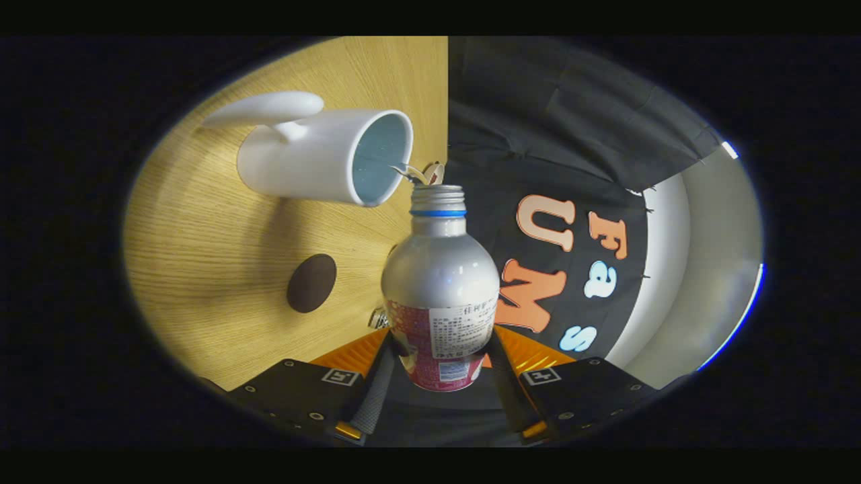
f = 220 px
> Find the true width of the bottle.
6.1 cm
